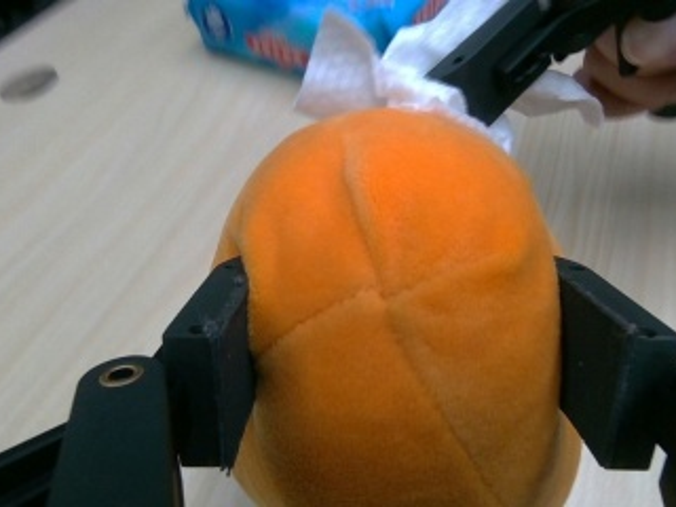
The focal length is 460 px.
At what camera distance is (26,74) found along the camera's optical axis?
41.4cm

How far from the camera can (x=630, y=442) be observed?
0.069m

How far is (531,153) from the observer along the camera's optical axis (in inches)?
10.93

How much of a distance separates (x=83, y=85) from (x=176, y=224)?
7.91 inches

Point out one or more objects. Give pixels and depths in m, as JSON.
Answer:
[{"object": "wipe", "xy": [358, 72], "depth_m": 0.126}, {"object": "toy", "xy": [400, 294], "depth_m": 0.075}]

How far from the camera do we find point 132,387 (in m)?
0.064

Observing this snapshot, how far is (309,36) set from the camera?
31.4 cm

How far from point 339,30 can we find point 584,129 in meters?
0.225

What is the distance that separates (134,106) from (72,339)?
0.657ft

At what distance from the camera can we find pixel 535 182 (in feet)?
0.865

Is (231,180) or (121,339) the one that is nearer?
(121,339)

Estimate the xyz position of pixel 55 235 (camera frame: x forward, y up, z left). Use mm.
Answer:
(289, 11, 174)

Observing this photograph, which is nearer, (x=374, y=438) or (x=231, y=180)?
(x=374, y=438)

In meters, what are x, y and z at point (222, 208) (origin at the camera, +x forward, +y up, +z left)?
(0.284, 0.028, 0.070)

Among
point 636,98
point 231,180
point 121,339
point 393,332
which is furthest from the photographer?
point 231,180

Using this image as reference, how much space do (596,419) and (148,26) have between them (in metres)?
0.492

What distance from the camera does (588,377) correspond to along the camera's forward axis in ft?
0.247

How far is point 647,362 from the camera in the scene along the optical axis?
0.066 metres
